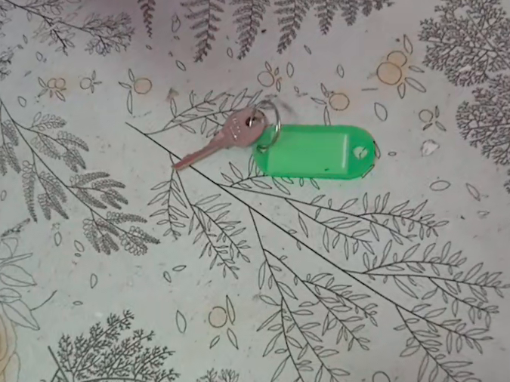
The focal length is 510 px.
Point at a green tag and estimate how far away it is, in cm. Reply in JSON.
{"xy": [314, 152], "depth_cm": 20.3}
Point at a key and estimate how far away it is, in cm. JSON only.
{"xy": [243, 127], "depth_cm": 21.0}
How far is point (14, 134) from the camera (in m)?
0.228
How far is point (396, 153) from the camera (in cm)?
20.1
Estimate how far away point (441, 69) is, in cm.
21.1
